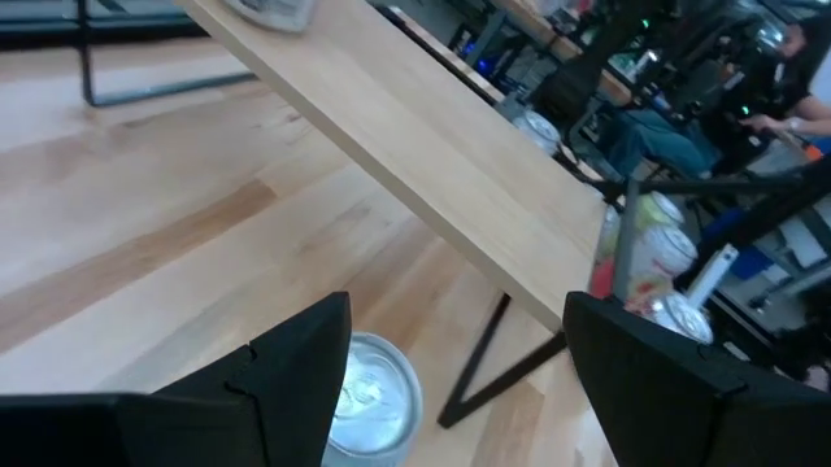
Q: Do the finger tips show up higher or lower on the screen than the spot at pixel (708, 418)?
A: Higher.
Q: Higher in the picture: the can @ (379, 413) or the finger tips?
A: The finger tips.
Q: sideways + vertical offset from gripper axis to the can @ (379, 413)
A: 26 millimeters to the left, 71 millimeters down.
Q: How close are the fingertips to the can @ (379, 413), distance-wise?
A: 85 millimeters.
